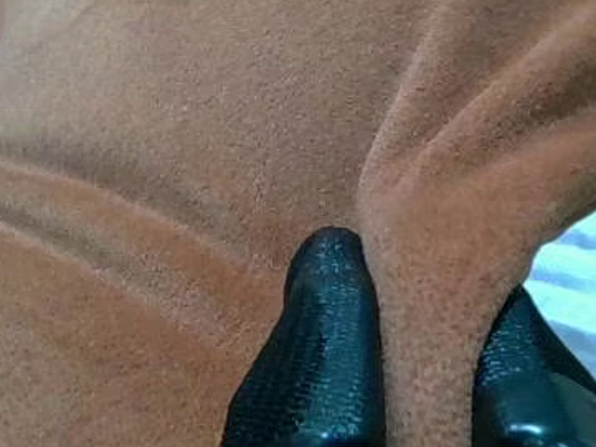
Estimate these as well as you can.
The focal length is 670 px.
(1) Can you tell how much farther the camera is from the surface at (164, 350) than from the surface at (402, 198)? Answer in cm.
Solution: 2.9
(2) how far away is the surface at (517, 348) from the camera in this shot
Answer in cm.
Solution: 6.3
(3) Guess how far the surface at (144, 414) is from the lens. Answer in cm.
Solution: 10.8
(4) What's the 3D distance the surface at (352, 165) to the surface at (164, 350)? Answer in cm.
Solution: 4.4
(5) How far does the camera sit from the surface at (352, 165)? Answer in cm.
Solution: 11.1
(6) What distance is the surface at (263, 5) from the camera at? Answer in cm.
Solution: 12.8
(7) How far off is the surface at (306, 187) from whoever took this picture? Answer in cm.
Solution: 11.3
